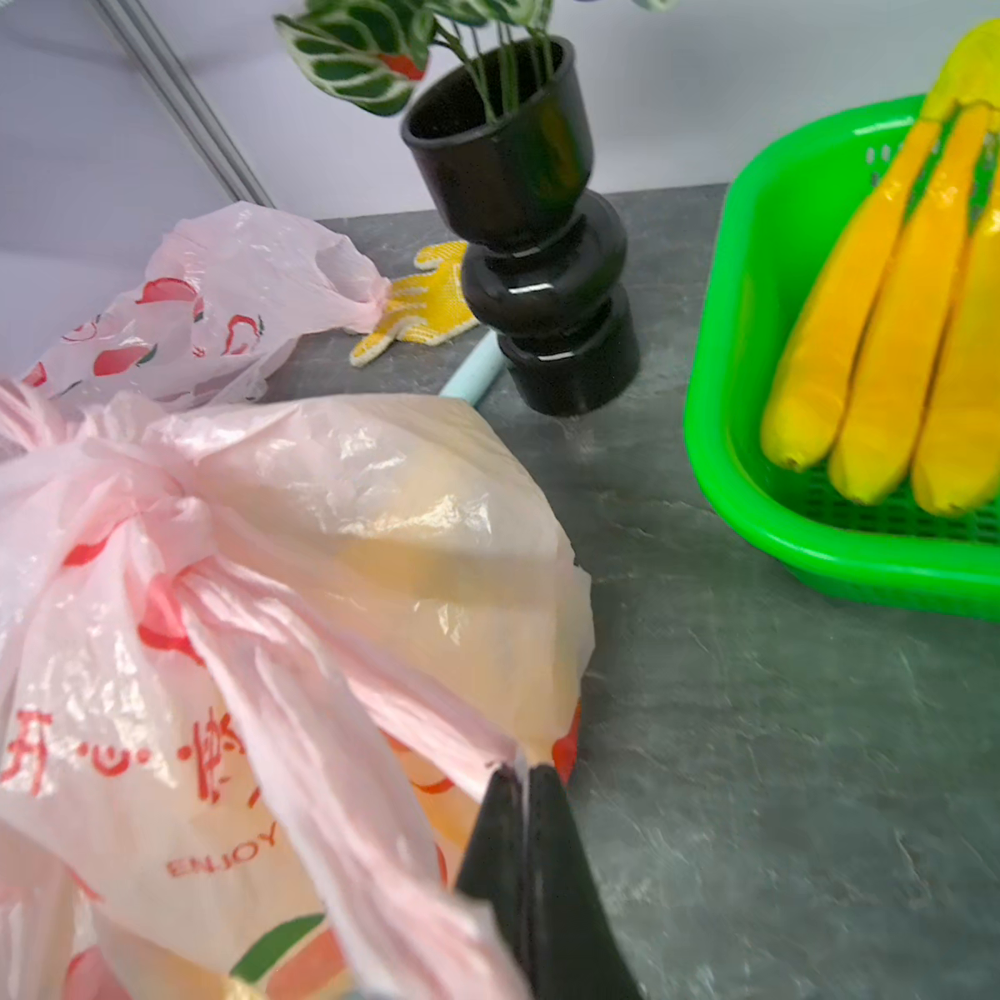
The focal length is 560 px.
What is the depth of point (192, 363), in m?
0.490
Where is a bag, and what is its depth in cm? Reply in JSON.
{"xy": [132, 643], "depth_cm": 12.0}
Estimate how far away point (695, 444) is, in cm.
22.3
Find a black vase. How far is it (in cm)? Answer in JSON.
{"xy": [505, 172], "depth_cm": 26.3}
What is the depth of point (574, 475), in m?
0.357
